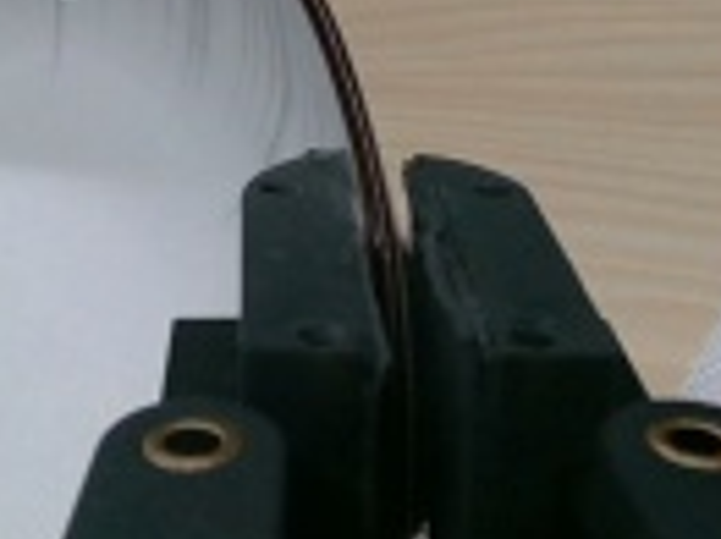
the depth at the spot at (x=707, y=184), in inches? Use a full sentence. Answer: Seen from the camera, the spot at (x=707, y=184) lies at a depth of 10.5 inches.
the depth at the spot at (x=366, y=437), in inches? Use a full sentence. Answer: Seen from the camera, the spot at (x=366, y=437) lies at a depth of 3.0 inches.
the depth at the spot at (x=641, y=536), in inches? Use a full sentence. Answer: Seen from the camera, the spot at (x=641, y=536) lies at a depth of 2.5 inches.
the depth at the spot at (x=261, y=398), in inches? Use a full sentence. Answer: Seen from the camera, the spot at (x=261, y=398) lies at a depth of 3.0 inches.
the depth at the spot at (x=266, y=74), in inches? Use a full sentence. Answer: Seen from the camera, the spot at (x=266, y=74) lies at a depth of 5.9 inches.
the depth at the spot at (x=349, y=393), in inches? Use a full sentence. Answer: Seen from the camera, the spot at (x=349, y=393) lies at a depth of 3.0 inches.
